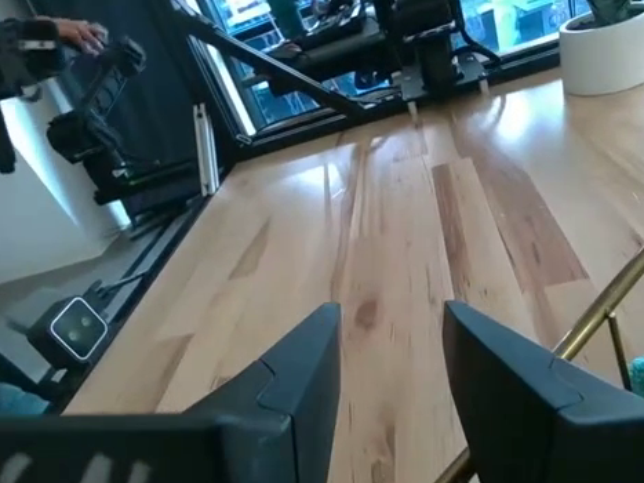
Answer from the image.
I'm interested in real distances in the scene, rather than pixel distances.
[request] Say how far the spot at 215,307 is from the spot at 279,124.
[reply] 427 mm
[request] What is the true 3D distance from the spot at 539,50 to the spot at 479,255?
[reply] 469 mm
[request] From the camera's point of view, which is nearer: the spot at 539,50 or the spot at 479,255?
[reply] The spot at 479,255
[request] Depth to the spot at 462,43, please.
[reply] 659 mm
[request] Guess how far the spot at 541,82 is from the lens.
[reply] 590 mm
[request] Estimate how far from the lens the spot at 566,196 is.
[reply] 360 mm
